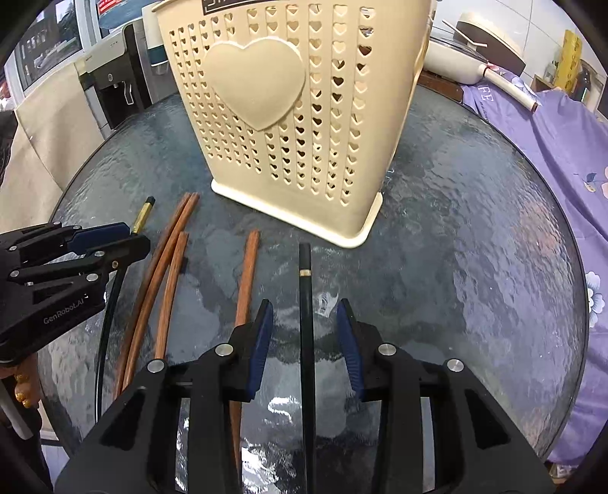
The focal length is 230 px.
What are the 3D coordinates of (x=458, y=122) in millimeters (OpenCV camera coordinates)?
(257, -203, 287)

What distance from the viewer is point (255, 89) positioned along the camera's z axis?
0.09m

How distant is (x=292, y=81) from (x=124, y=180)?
0.24m

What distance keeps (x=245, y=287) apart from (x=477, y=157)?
31.6 centimetres

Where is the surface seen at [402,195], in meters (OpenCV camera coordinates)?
(0.084, -0.043, 0.184)

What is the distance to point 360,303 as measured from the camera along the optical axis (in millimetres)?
134

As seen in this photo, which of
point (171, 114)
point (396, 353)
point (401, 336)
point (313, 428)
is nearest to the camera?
point (396, 353)

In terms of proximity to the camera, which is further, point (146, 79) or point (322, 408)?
point (146, 79)

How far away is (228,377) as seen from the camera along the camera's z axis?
0.222ft

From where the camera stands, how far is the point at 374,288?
139mm

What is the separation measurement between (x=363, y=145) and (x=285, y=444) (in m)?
0.15

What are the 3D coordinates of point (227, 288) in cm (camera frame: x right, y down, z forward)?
(-4.8, 2.7, 13.9)

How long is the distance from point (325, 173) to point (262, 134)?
3.9 cm

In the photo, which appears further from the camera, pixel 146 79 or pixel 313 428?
pixel 146 79

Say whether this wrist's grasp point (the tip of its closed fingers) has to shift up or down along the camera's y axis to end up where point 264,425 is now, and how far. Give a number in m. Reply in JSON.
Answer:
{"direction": "down", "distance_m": 0.059}

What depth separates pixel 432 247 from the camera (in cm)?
15.5

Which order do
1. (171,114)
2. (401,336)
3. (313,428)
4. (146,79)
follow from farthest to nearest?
(146,79) → (171,114) → (401,336) → (313,428)

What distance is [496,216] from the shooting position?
0.17 meters

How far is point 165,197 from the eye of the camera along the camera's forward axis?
0.19m

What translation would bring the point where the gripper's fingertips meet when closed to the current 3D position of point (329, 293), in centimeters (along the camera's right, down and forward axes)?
(1.4, -0.8, 0.9)

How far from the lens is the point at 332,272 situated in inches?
5.73

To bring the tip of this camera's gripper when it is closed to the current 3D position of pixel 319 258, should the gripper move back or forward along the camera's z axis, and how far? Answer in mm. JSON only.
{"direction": "forward", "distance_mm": 22}

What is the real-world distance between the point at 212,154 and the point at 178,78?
0.06m

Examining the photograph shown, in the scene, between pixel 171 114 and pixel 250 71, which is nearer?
pixel 250 71

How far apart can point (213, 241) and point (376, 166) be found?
119 mm

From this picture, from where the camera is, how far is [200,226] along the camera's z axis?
0.544 feet

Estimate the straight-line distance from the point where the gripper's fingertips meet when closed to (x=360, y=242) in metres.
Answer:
0.06
